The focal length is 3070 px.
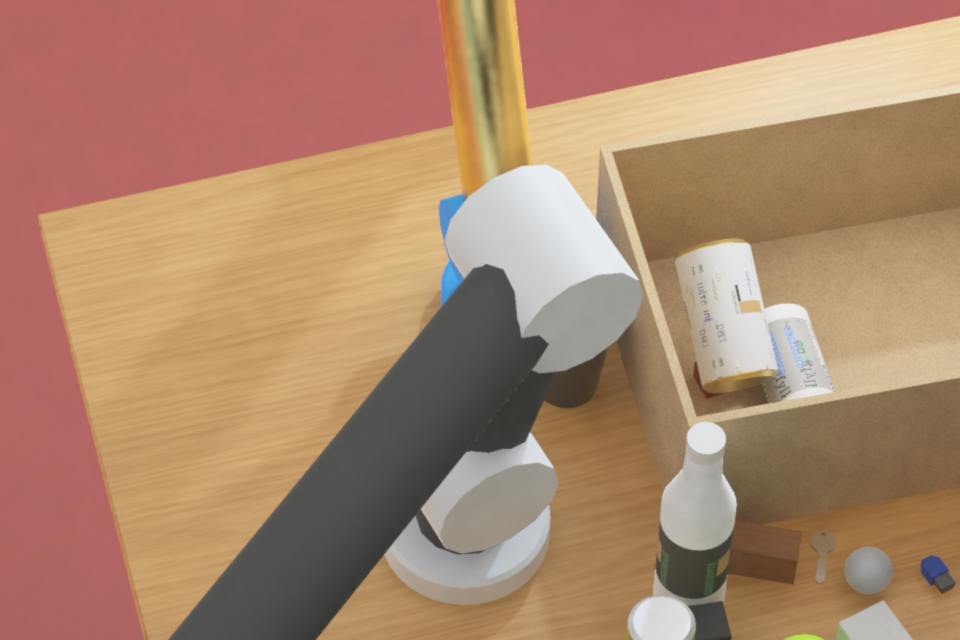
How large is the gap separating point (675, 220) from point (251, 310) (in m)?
0.387

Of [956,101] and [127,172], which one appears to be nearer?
[956,101]

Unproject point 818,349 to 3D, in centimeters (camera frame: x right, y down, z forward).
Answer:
(29.4, 2.6, 266.9)

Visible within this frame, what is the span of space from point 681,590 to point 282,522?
424 mm

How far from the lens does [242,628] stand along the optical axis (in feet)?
7.212

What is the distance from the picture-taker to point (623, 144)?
2648mm

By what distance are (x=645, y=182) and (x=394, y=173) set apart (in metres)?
0.275

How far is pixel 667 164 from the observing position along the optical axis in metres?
2.675

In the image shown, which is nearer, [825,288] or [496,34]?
[496,34]

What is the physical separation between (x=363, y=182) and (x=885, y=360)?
50.9cm

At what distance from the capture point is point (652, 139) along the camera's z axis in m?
2.651

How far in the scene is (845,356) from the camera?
2.721 meters

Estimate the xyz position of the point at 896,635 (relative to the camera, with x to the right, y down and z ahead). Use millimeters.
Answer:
(339, 257, 2504)

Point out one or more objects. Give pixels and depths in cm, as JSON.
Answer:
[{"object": "plug", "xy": [937, 573], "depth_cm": 257.5}, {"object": "ball", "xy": [868, 570], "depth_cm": 254.9}]

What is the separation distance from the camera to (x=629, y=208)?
260.6cm

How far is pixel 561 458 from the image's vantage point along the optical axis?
265.9cm

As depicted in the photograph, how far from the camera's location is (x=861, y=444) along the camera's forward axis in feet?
8.373

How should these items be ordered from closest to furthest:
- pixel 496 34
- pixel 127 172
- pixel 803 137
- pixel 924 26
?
pixel 496 34
pixel 803 137
pixel 924 26
pixel 127 172
